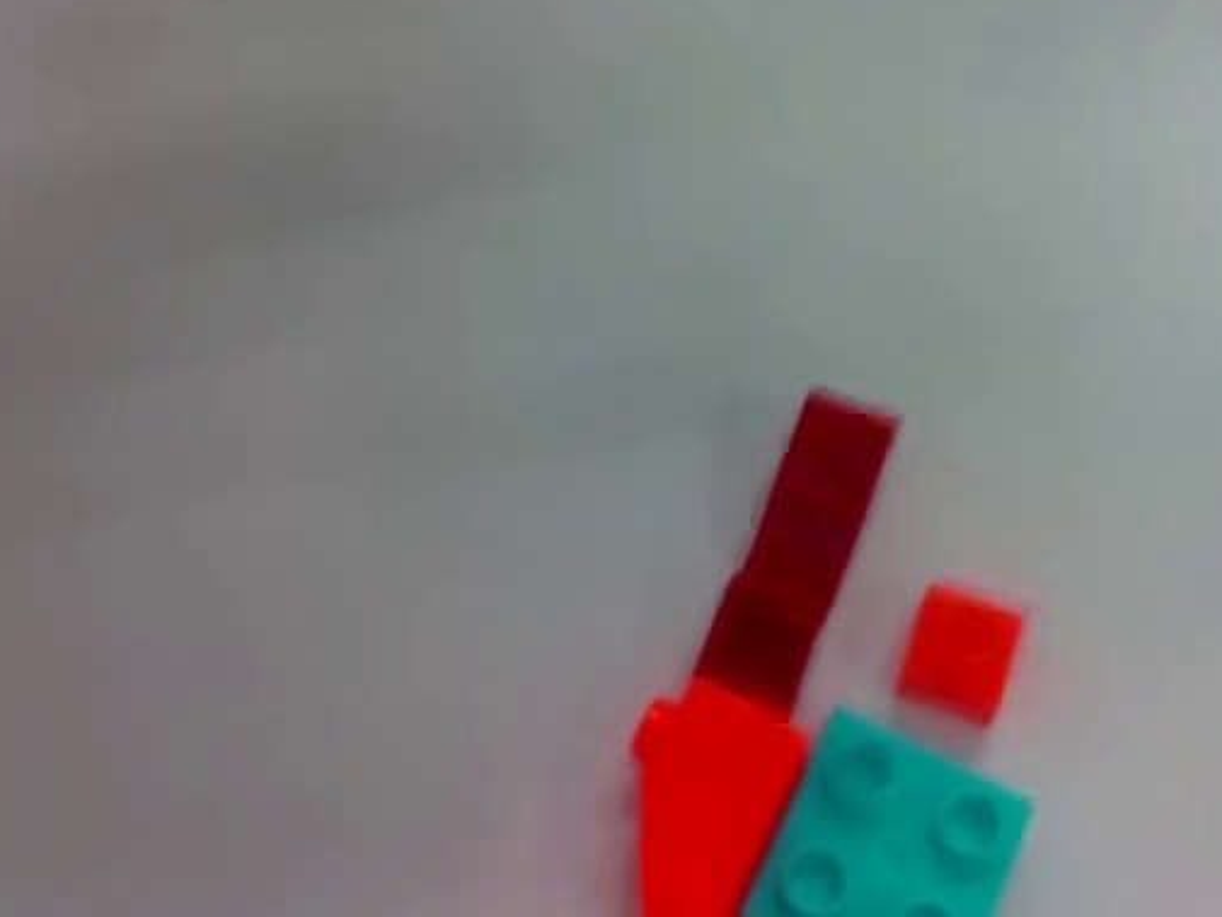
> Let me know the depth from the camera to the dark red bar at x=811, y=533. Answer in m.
Roughly 0.224 m
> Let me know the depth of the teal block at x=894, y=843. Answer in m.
Roughly 0.202 m
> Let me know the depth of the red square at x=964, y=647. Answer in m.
Roughly 0.217 m
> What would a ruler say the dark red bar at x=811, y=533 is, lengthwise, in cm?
Roughly 4.8 cm
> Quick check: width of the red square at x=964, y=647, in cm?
Roughly 1.6 cm
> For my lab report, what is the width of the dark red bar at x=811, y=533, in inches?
Roughly 0.6 in
